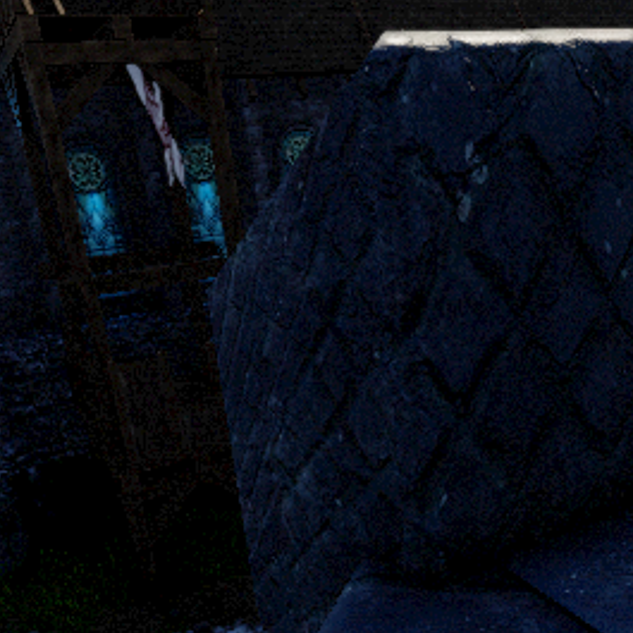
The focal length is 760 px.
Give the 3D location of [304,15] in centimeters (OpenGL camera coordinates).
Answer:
(-19, 837, -2353)

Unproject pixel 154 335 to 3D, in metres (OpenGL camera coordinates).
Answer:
(-4.39, -0.66, -21.88)

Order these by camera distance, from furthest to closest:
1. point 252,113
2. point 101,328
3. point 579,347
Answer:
point 252,113
point 101,328
point 579,347

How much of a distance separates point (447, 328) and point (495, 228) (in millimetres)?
198

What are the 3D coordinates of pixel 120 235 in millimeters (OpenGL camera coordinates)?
(-5148, 2014, -21844)

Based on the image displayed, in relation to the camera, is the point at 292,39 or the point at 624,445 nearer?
the point at 624,445

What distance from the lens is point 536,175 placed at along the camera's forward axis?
1401 mm

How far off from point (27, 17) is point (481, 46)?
13.9 meters

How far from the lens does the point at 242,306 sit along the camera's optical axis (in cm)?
212

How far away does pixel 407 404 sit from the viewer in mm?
1387

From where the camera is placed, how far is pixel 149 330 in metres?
21.8

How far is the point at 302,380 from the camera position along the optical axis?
1.80 m

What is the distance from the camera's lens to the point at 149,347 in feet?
71.5

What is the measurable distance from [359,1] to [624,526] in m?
24.8

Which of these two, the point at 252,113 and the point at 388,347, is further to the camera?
the point at 252,113

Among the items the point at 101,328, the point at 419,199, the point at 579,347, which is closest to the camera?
the point at 419,199

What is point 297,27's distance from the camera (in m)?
23.3

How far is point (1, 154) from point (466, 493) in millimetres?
20967

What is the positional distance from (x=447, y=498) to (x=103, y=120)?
21.3 meters

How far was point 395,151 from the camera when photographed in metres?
1.30

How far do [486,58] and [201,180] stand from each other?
2170 cm

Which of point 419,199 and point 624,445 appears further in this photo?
point 624,445

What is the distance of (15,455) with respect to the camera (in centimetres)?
2000
